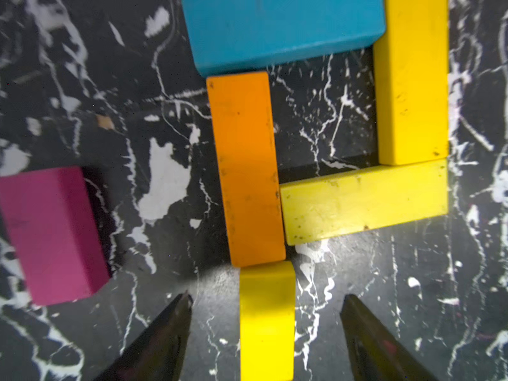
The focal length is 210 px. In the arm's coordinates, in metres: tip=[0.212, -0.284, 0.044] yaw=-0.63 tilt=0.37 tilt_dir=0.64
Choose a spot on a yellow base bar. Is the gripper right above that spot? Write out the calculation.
Yellow base bar: at (340, 204)
Where the gripper would land: (266, 289)
Offset right in the image ≈ 0.039 m
Offset up in the image ≈ 0.040 m
Image right, in the arm's axes = (cos(yaw), sin(yaw)) = (cos(-0.63), sin(-0.63)) = (0.808, -0.589)
Image up, in the arm's axes = (-sin(yaw), cos(yaw)) = (0.589, 0.808)
Move = offset right * image right + offset up * image up = 0.039 * (0.808, -0.589) + 0.040 * (0.589, 0.808) = (0.055, 0.009) m
New position = tip + move = (0.212, -0.284) + (0.055, 0.009) = (0.267, -0.275) m
Length of the move = sqrt(0.055^2 + 0.009^2) = 0.056 m
Lined up (within 0.02 m)? 0.056 >= 0.02, so no
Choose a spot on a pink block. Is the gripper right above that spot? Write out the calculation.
Pink block: at (43, 201)
Where the gripper would land: (266, 289)
Offset right in the image ≈ -0.101 m
Offset up in the image ≈ 0.044 m
Image right, in the arm's axes = (cos(yaw), sin(yaw)) = (cos(-0.63), sin(-0.63)) = (0.808, -0.589)
Image up, in the arm's axes = (-sin(yaw), cos(yaw)) = (0.589, 0.808)
Move = offset right * image right + offset up * image up = -0.101 * (0.808, -0.589) + 0.044 * (0.589, 0.808) = (-0.056, 0.095) m
New position = tip + move = (0.212, -0.284) + (-0.056, 0.095) = (0.156, -0.189) m
Length of the move = sqrt((-0.056)^2 + 0.095^2) = 0.110 m
Lined up (within 0.02 m)? 0.110 >= 0.02, so no
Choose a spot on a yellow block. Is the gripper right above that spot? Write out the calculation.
Yellow block: at (412, 49)
Where the gripper would land: (266, 289)
Offset right in the image ≈ 0.069 m
Offset up in the image ≈ 0.109 m
Image right, in the arm's axes = (cos(yaw), sin(yaw)) = (cos(-0.63), sin(-0.63)) = (0.808, -0.589)
Image up, in the arm's axes = (-sin(yaw), cos(yaw)) = (0.589, 0.808)
Move = offset right * image right + offset up * image up = 0.069 * (0.808, -0.589) + 0.109 * (0.589, 0.808) = (0.120, 0.047) m
New position = tip + move = (0.212, -0.284) + (0.120, 0.047) = (0.332, -0.237) m
Length of the move = sqrt(0.120^2 + 0.047^2) = 0.129 m
Lined up (within 0.02 m)? 0.129 >= 0.02, so no
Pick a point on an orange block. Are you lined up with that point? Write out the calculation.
Orange block: at (238, 94)
Where the gripper would land: (266, 289)
Offset right in the image ≈ -0.012 m
Offset up in the image ≈ 0.089 m
Image right, in the arm's axes = (cos(yaw), sin(yaw)) = (cos(-0.63), sin(-0.63)) = (0.808, -0.589)
Image up, in the arm's axes = (-sin(yaw), cos(yaw)) = (0.589, 0.808)
Move = offset right * image right + offset up * image up = -0.012 * (0.808, -0.589) + 0.089 * (0.589, 0.808) = (0.043, 0.079) m
New position = tip + move = (0.212, -0.284) + (0.043, 0.079) = (0.255, -0.205) m
Length of the move = sqrt(0.043^2 + 0.079^2) = 0.090 m
Lined up (within 0.02 m)? 0.090 >= 0.02, so no
